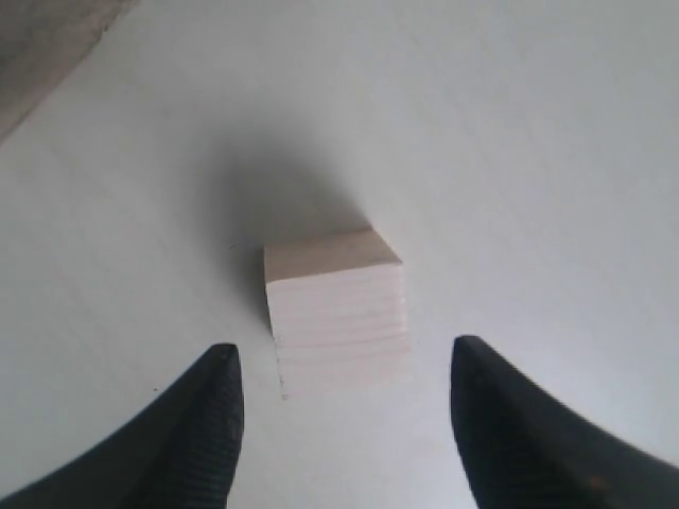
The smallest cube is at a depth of 6 in.
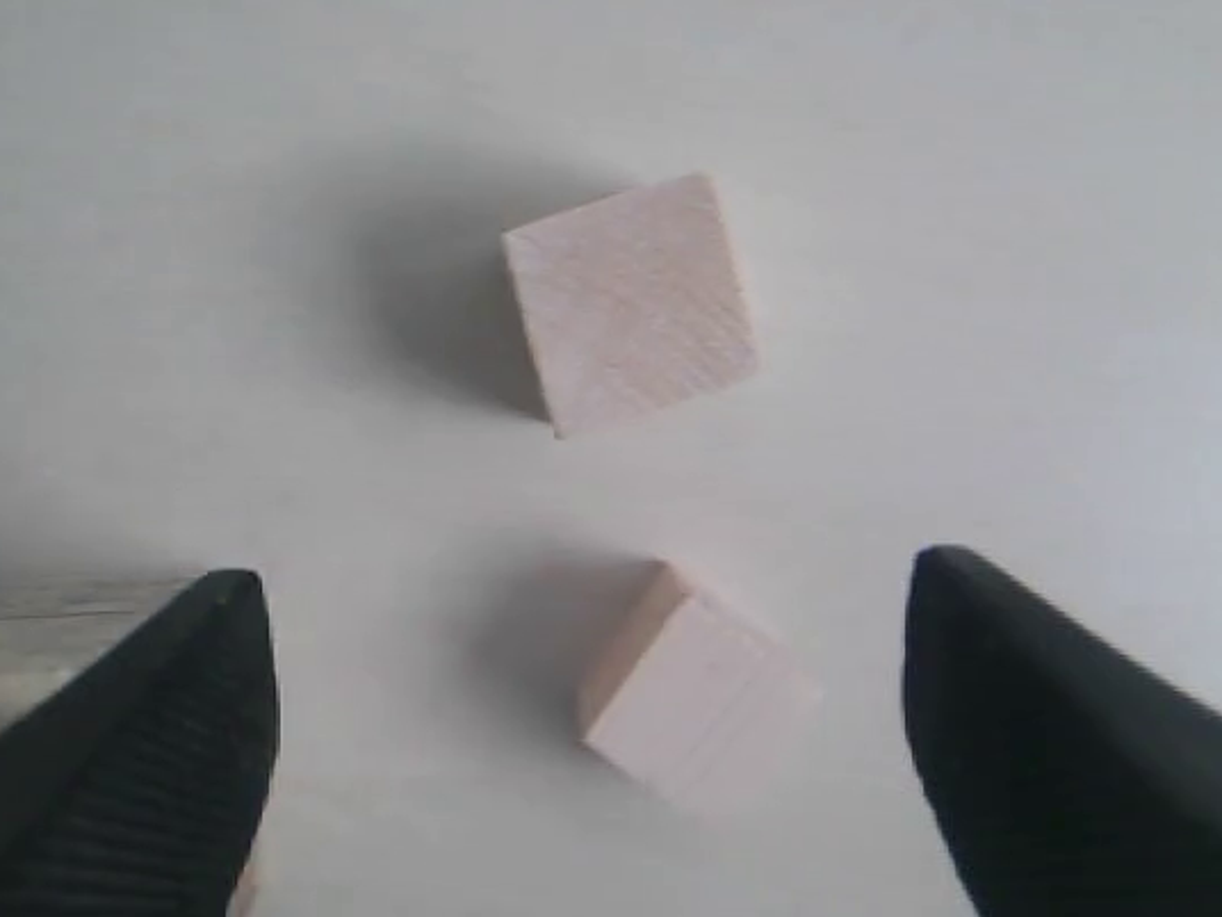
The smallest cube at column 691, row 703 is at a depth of 10 in.
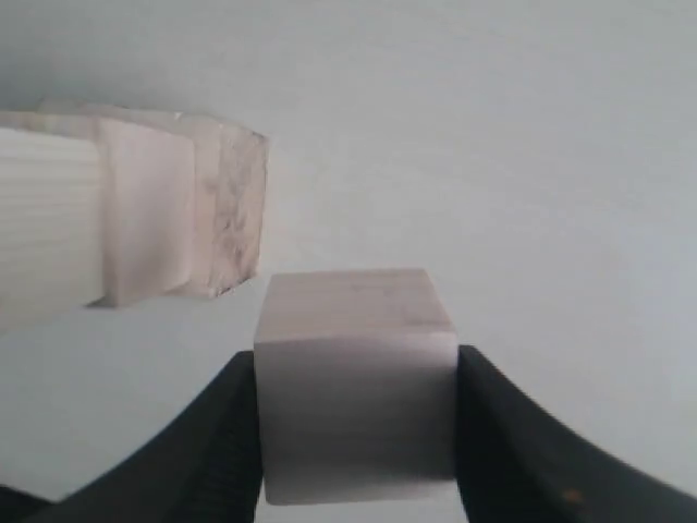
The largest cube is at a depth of 4 in.
